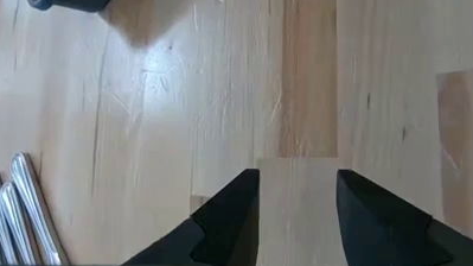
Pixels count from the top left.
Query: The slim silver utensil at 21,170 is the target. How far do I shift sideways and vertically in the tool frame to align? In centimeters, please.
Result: left 20.6 cm and down 8.7 cm
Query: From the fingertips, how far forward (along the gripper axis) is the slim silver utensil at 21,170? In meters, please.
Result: around 0.176 m
